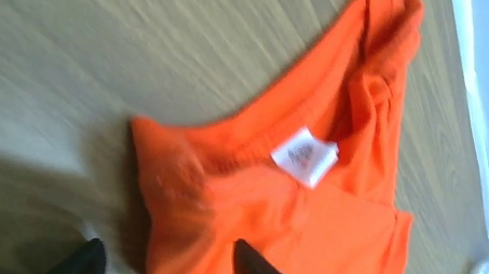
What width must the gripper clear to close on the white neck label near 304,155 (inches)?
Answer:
Something like 1.0 in.
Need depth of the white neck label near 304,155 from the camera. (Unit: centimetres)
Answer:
20.7 cm.
